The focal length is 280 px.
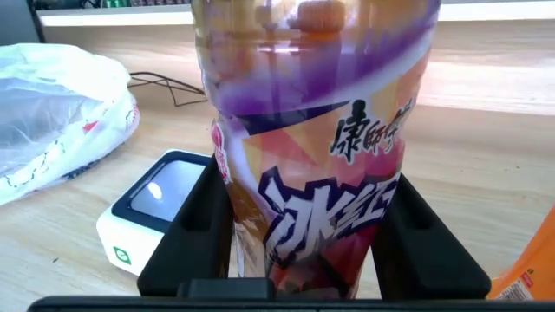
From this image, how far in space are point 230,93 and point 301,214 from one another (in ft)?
0.122

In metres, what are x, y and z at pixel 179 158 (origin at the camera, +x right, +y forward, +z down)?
(-0.101, 0.294, 0.001)

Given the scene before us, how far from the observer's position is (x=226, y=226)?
90 mm

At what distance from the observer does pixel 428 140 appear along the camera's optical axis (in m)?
0.413

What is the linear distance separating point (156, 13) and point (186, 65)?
0.486 ft

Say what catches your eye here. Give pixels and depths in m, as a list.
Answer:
- bottle (316,138): 0.067 m
- scanner (156,216): 0.240 m

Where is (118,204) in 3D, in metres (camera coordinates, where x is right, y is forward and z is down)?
(-0.144, 0.254, 0.042)

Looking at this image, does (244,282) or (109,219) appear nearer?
(244,282)

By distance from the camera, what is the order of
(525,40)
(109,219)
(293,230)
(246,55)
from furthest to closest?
(525,40)
(109,219)
(293,230)
(246,55)

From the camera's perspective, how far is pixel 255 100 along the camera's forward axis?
0.211 feet

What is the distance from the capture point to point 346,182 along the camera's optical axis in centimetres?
7.4

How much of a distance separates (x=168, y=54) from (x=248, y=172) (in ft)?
2.244

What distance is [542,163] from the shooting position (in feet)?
1.162

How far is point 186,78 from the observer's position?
0.684 metres

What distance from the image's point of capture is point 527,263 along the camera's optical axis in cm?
16.8

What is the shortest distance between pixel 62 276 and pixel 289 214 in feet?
1.028

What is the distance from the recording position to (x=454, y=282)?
0.066m

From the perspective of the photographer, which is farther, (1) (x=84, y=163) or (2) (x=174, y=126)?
(2) (x=174, y=126)
